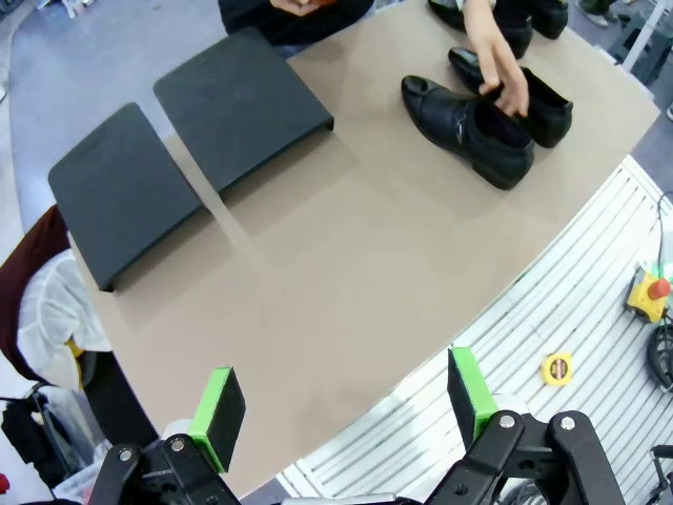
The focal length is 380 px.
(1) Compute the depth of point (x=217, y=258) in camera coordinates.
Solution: 550 millimetres
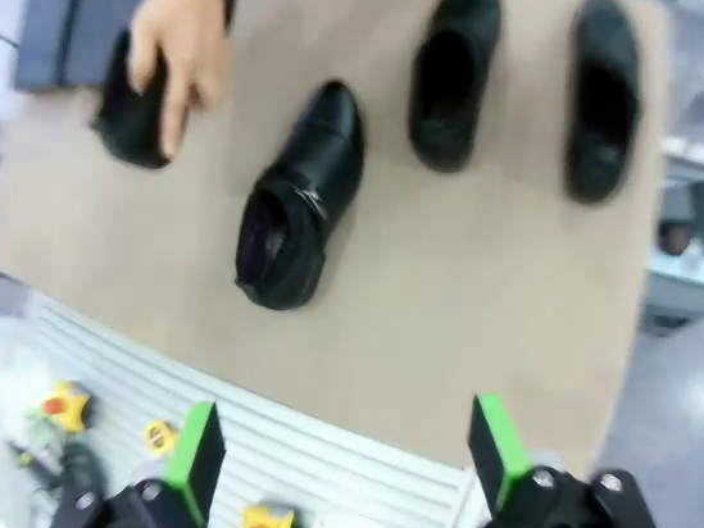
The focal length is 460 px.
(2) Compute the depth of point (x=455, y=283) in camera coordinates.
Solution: 478 millimetres
